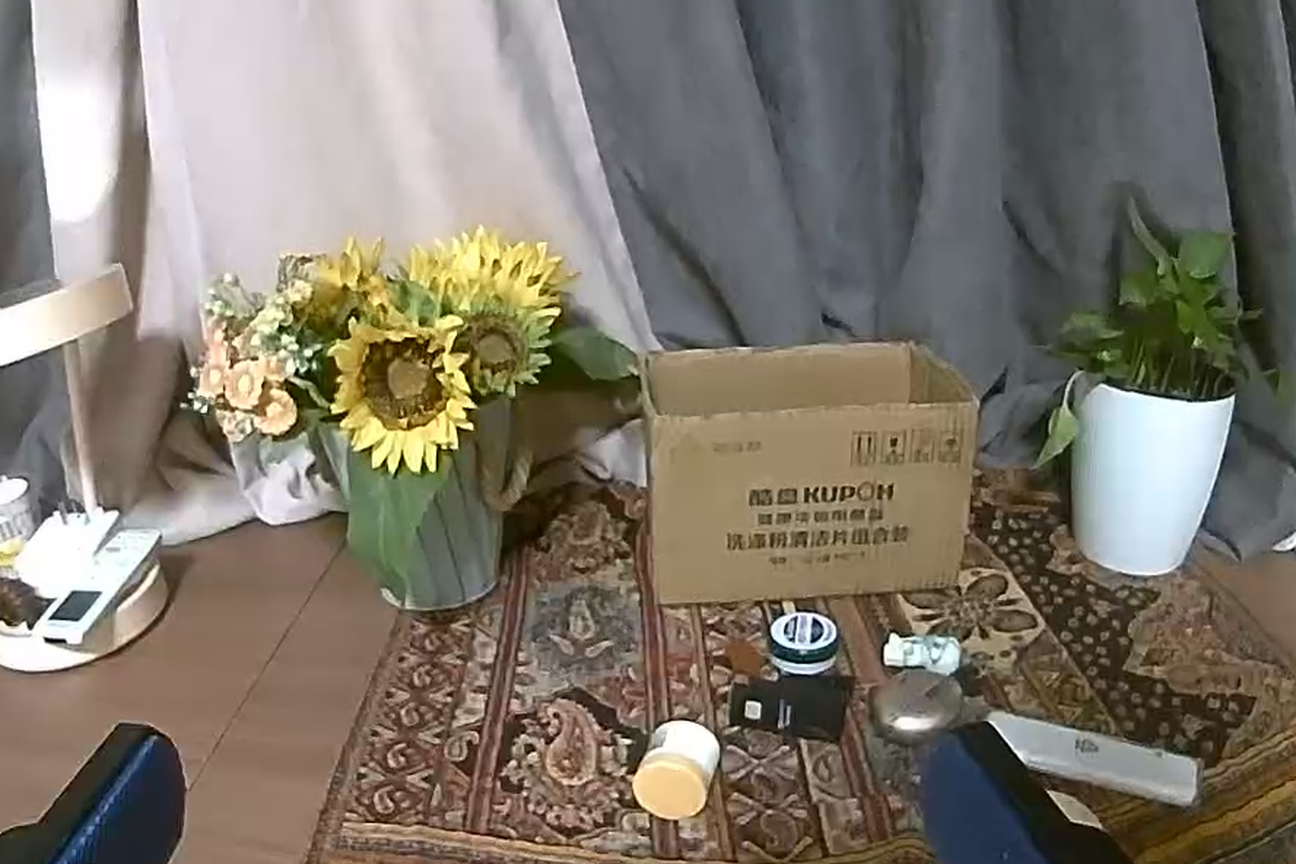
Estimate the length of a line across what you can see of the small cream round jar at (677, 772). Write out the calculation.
Actual size: about 5.5 cm
Opposite edges: (656, 818), (700, 724)
Size in pixels = sqrt((700 - 656)^2 + (818 - 724)^2) = 104 px
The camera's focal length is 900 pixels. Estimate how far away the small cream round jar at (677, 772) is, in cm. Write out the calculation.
Depth = focal length * actual size / size in pixels = 900 * 5.5 / 104 = 47.6 cm
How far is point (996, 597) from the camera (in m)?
0.600
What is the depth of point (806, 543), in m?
0.604
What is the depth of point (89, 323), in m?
0.563
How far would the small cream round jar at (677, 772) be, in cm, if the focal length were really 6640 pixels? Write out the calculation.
Depth = focal length * actual size / size in pixels = 6640 * 5.5 / 104 = 351.2 cm
